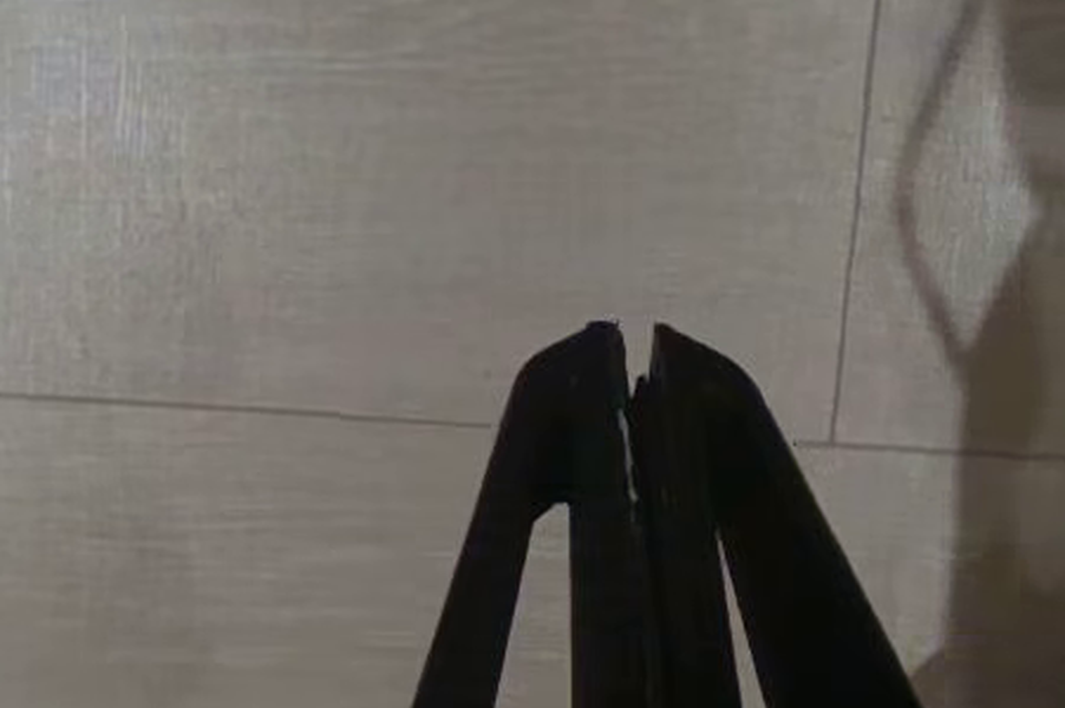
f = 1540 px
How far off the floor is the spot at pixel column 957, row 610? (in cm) 0.0 cm
